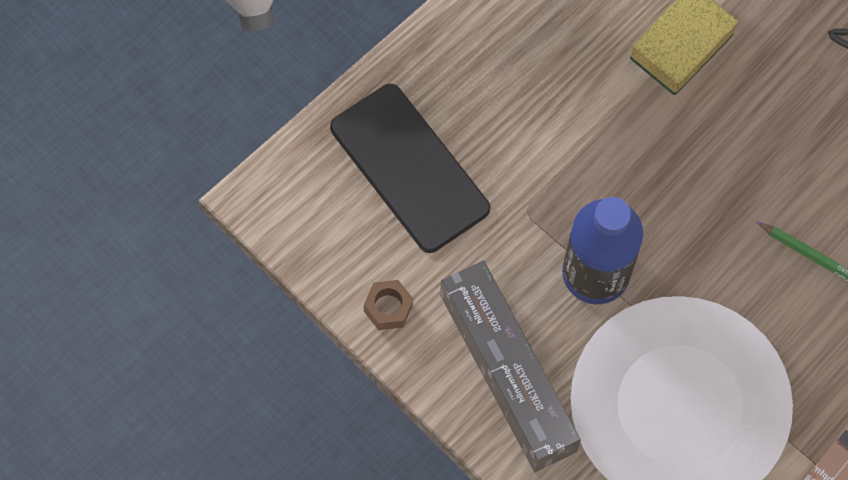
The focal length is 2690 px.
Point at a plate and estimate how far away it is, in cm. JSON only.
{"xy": [681, 394], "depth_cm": 237.9}
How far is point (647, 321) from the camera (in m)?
2.393
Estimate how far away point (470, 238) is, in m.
2.430
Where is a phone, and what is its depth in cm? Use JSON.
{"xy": [410, 168], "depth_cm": 244.2}
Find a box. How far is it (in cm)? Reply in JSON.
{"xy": [509, 366], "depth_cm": 234.6}
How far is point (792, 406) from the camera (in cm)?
236.7
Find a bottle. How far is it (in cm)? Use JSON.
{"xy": [602, 250], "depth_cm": 230.2}
